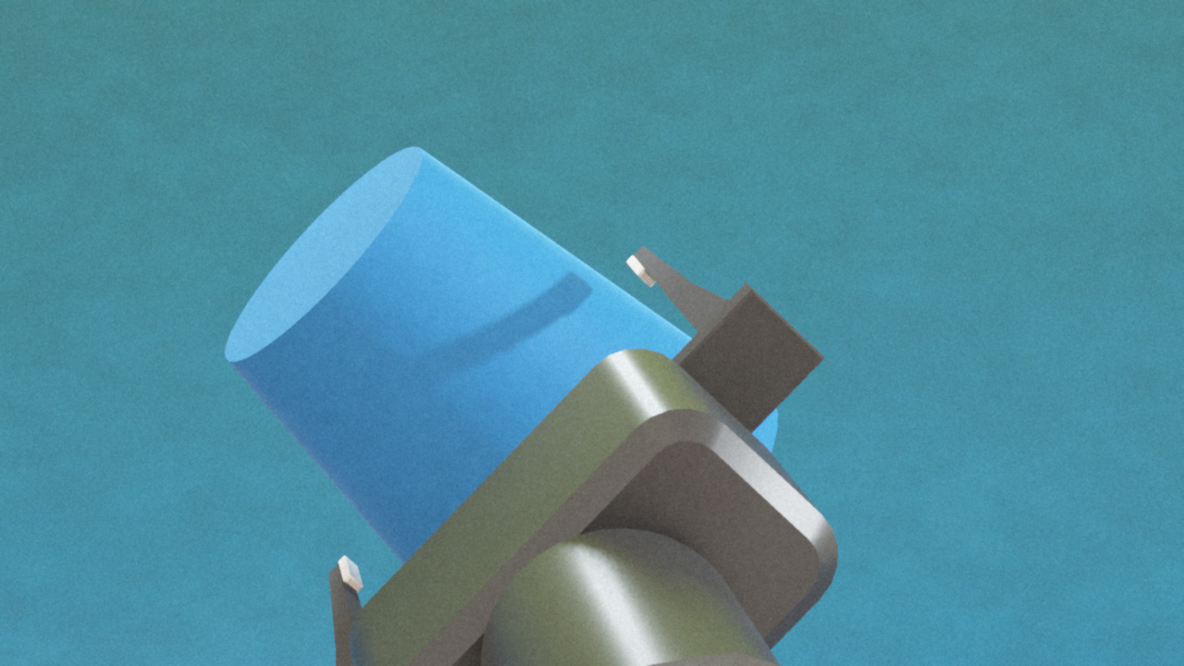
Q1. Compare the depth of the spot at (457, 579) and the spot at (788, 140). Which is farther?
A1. spot at (788, 140)

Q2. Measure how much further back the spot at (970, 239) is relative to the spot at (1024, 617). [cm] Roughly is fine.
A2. 37

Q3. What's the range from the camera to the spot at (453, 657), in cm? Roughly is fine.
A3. 48

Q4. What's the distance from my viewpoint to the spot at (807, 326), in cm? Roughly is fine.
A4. 254

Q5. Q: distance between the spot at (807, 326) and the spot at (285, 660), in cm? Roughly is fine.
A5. 59

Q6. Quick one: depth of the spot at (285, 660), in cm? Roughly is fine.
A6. 222

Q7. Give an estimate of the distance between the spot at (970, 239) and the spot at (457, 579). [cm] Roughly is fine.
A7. 217

